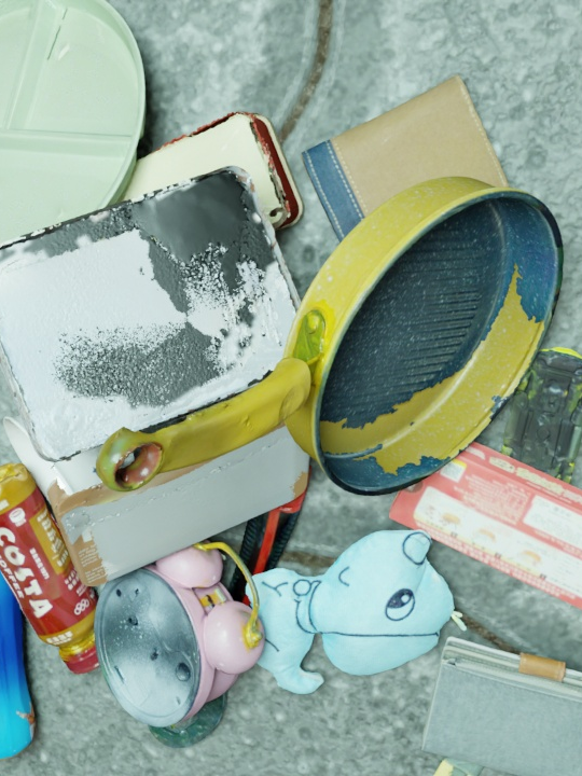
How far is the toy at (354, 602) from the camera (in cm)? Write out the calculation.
Edge pixels: (257, 664), (452, 595)
Actual span: about 15.0 cm
Apparent span = sqrt((452 - 257)^2 + (664 - 595)^2) = 207 px
Focal length: about 990 px
Distance = focal length * actual span / apparent span = 990 * 15.0 / 207 = 71.7 cm
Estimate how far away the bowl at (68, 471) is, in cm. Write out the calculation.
Edge pixels: (4, 417), (65, 513)
Actual span: about 8.6 cm
Apparent span = sqrt((65 - 4)^2 + (513 - 417)^2) = 114 px
Distance = focal length * actual span / apparent span = 990 * 8.6 / 114 = 74.7 cm
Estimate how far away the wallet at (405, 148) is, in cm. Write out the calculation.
Edge pixels: (320, 200), (484, 128)
Actual span: about 12.0 cm
Apparent span = sqrt((484 - 320)^2 + (200 - 128)^2) = 179 px
Distance = focal length * actual span / apparent span = 990 * 12.0 / 179 = 66.4 cm
